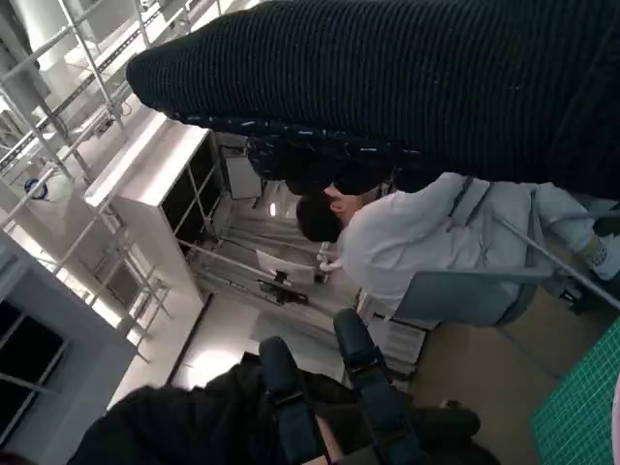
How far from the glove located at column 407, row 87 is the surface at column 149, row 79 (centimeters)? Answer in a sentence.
The real-world distance between the surface at column 149, row 79 and the glove located at column 407, row 87 is approximately 6.0 cm.
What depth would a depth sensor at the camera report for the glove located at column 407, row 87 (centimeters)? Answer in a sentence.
The distance between the lens and the glove located at column 407, row 87 is 7.4 cm.
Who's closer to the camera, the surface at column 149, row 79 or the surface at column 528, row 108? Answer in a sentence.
Checking the surface at column 149, row 79 against the surface at column 528, row 108, the one with less depth is the surface at column 528, row 108.
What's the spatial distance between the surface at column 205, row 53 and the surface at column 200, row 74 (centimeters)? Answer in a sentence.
The surface at column 205, row 53 and the surface at column 200, row 74 sit about 0.4 cm from each other.
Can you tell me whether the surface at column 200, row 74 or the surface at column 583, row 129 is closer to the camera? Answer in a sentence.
Comparing how far the surface at column 200, row 74 and the surface at column 583, row 129 are from the camera, the nearer is the surface at column 583, row 129.
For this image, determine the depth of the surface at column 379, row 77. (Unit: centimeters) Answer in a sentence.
The distance between the lens and the surface at column 379, row 77 is 7.5 cm.
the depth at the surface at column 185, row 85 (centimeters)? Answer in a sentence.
The surface at column 185, row 85 appears at a camera distance of 8.7 cm.
